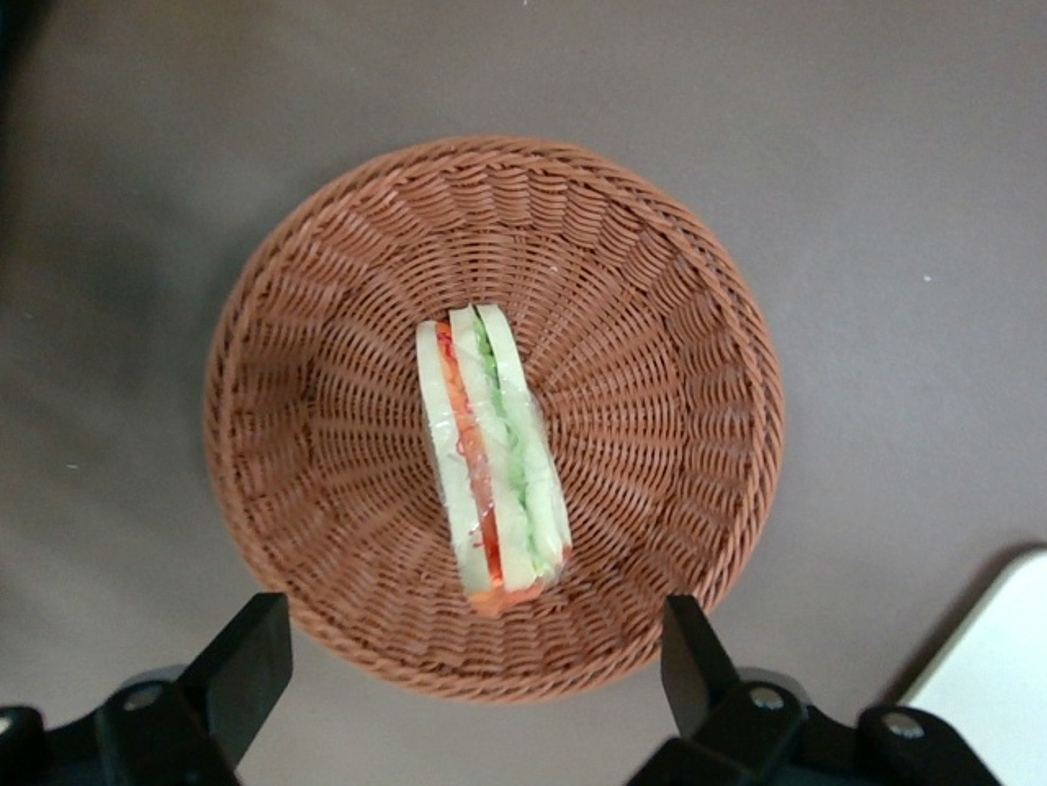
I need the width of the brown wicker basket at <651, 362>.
About 28.8 centimeters.
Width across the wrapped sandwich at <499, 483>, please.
About 5.0 centimeters.
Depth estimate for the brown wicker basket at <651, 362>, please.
About 34.8 centimeters.
